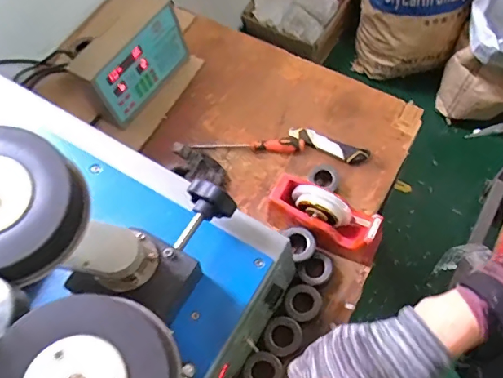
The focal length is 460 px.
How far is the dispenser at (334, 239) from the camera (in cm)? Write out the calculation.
Edge pixels: (269, 193), (379, 246)
Physical size ≈ 21.0 cm
Size in the image = √((379 - 269)² + (246 - 193)²) = 122 px
Distance from the camera = focal length × physical size / size in the image = 460 × 21.0 / 122 = 79.2 cm
